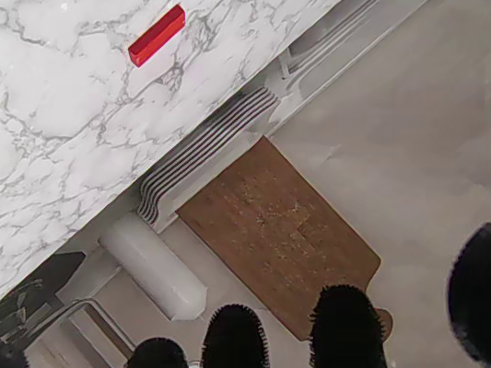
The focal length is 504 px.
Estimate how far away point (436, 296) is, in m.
0.692
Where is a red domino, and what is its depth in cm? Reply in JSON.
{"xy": [158, 35], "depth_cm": 32.0}
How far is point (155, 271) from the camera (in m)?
0.659
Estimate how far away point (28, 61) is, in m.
0.245
